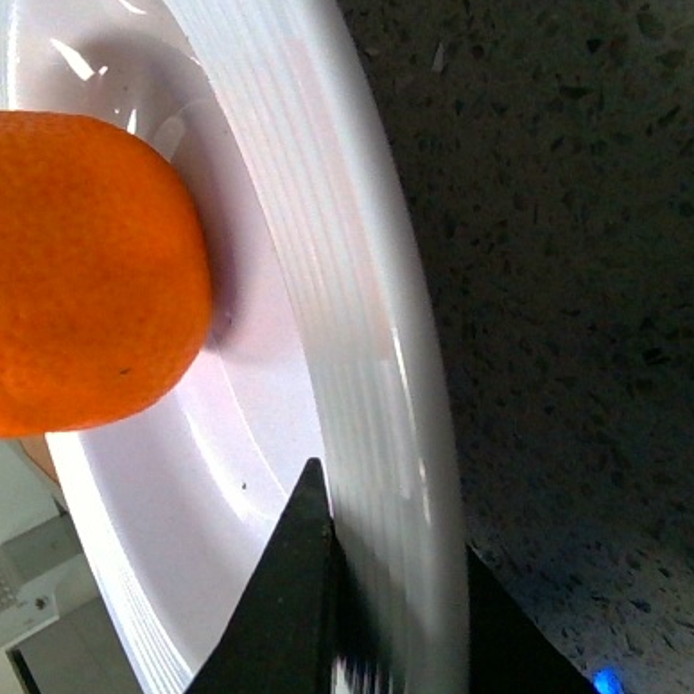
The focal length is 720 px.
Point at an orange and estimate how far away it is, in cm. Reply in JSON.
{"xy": [29, 273], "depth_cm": 12.4}
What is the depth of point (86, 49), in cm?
15.9
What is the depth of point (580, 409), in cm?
10.4
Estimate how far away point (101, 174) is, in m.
0.13
